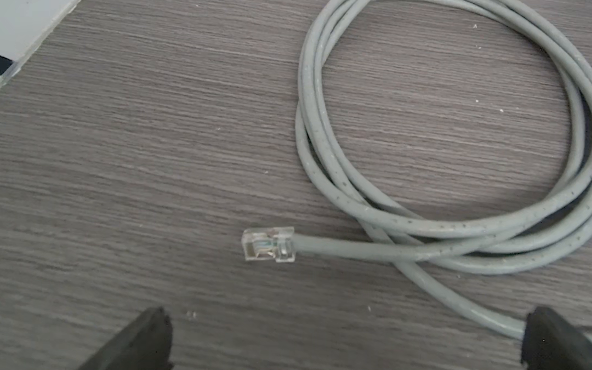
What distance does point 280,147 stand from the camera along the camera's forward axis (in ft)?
0.644

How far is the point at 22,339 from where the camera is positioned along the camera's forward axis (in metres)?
0.165

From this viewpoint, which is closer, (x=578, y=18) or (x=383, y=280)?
(x=383, y=280)

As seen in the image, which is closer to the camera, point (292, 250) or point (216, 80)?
point (292, 250)

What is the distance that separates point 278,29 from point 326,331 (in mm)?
176

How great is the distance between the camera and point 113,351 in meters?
0.093

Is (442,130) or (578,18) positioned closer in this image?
(442,130)

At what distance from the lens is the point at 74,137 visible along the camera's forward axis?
0.681 ft

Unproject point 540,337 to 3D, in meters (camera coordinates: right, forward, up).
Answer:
(0.055, 0.082, -0.032)

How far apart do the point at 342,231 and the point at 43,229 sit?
0.439 ft

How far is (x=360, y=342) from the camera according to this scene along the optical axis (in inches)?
6.11

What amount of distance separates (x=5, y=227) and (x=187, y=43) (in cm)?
12.8

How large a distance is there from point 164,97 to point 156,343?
0.148m

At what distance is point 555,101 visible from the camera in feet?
0.668

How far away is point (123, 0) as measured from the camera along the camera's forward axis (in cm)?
25.9

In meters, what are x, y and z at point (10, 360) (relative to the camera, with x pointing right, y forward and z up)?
(-0.103, 0.162, -0.058)

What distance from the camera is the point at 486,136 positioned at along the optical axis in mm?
194

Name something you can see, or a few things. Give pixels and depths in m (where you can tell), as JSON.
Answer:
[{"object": "bench", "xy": [90, 148], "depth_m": 0.204}, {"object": "clear plug", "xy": [268, 244]}, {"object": "grey cable", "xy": [487, 242]}]
